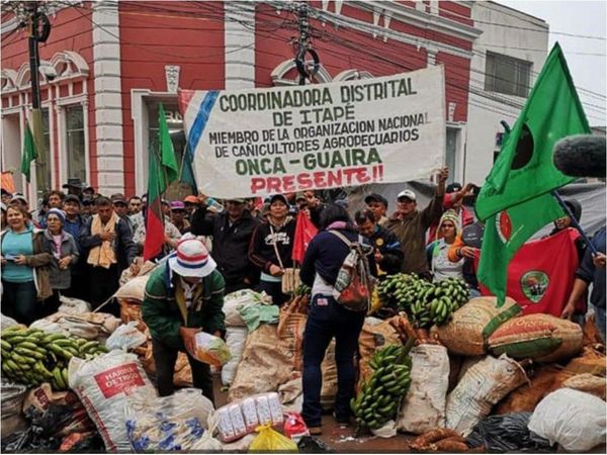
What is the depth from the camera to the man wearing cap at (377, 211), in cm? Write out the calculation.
Opposite edges: (368, 194), (387, 220)
Physical size parallel to the image plane ~ 32.2 cm
Size in the image = sqrt((387 - 368)**2 + (220 - 194)**2) = 32 px
Focal length ~ 590 px
Depth = focal length * physical size / size in the image = 590 * 32.2 / 32 = 593.7 cm
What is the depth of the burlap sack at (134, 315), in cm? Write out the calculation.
Opposite edges: (133, 299), (140, 330)
Physical size parallel to the image plane ~ 29.6 cm
Size in the image = sqrt((140 - 133)**2 + (330 - 299)**2) = 32 px
Depth = focal length * physical size / size in the image = 590 * 29.6 / 32 = 545.8 cm
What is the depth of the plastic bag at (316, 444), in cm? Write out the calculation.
Opposite edges: (298, 450), (332, 450)
Physical size parallel to the image plane ~ 20.9 cm
Size in the image = 332 - 298 = 34 px
Depth = focal length * physical size / size in the image = 590 * 20.9 / 34 = 362.7 cm
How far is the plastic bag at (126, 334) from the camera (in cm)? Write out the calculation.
Opposite edges: (105, 345), (147, 334)
Physical size parallel to the image plane ~ 34.4 cm
Size in the image = sqrt((147 - 105)**2 + (345 - 334)**2) = 43 px
Depth = focal length * physical size / size in the image = 590 * 34.4 / 43 = 472.0 cm
